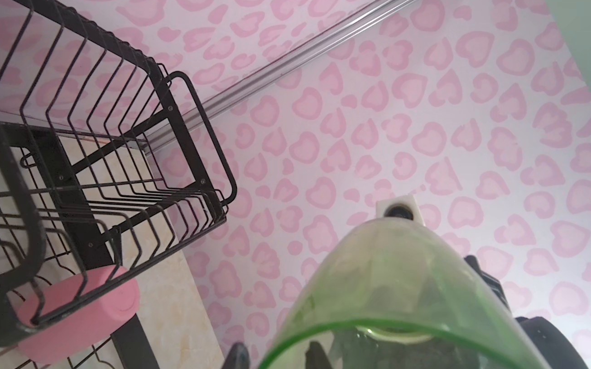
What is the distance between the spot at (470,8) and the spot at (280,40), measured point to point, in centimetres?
It's about 42.3 centimetres.
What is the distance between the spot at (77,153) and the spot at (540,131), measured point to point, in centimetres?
It's about 92.2 centimetres.
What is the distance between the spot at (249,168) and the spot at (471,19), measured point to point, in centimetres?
It's about 58.4 centimetres.
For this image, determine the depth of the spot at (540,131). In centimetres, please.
Its depth is about 68.3 centimetres.
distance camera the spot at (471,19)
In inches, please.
I'd estimate 27.2 inches.
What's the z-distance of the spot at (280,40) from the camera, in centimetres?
The depth is 63.6 centimetres.
